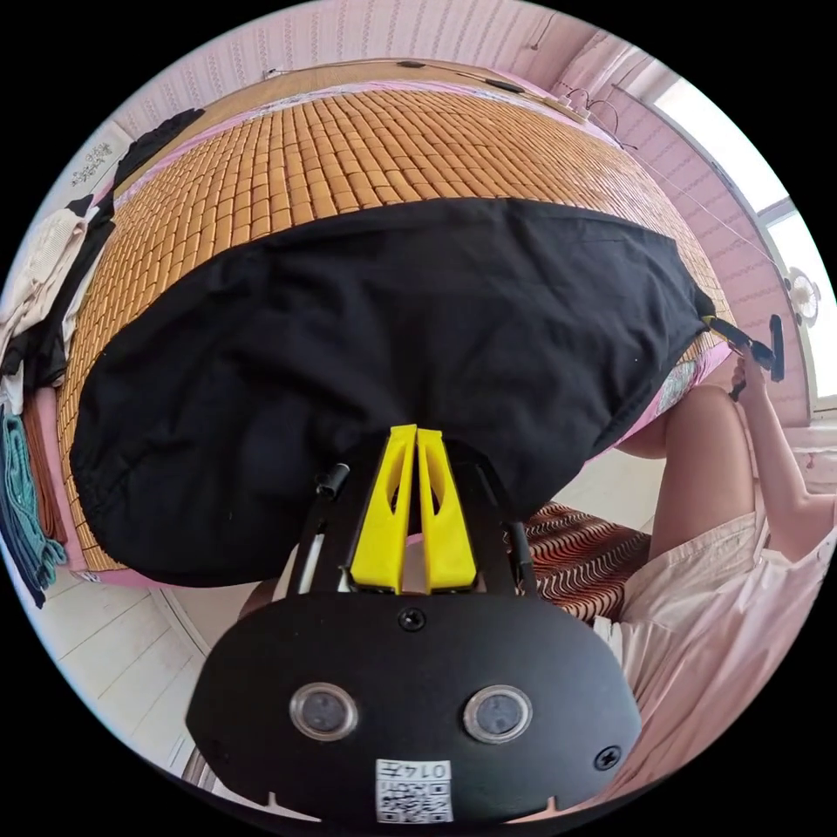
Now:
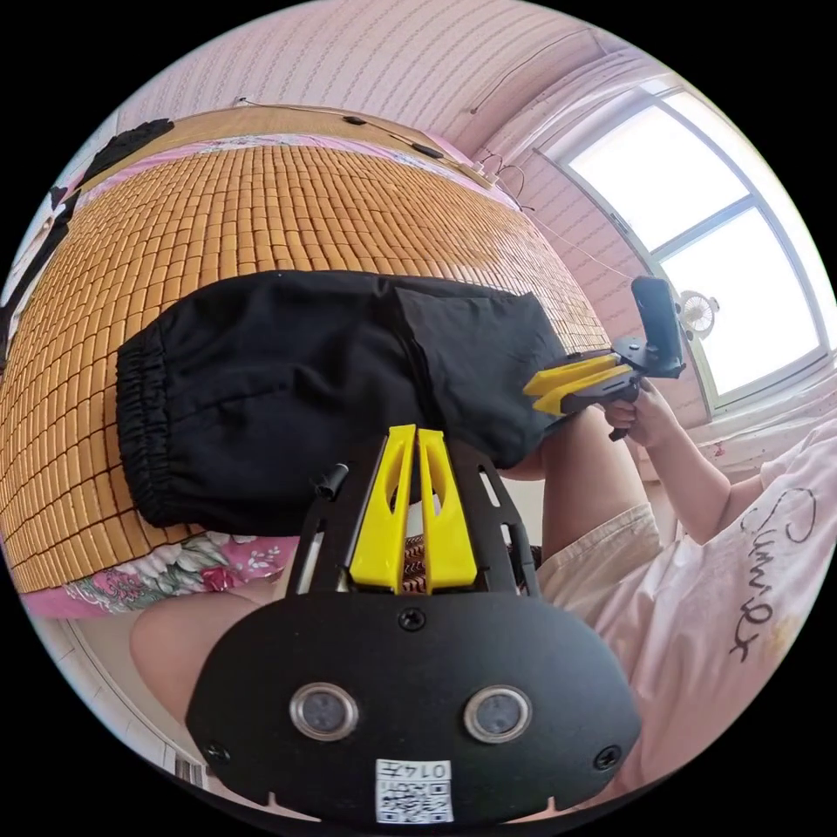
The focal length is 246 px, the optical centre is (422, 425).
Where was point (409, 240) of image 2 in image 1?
[527, 176]
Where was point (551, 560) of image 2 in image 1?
[663, 556]
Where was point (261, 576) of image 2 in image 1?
hidden
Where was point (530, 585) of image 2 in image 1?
on the gripper
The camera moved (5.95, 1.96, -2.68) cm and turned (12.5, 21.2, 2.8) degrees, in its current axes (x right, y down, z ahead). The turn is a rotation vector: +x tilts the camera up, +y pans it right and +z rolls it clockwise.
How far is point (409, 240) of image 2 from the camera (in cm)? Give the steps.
Same point in image 1: (527, 176)
Lens distortion: too large to triangulate
Depth by eye: about 39.2 cm
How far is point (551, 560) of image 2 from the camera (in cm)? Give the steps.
Same point in image 1: (663, 556)
Lens distortion: too large to triangulate
Depth by eye: about 29.7 cm
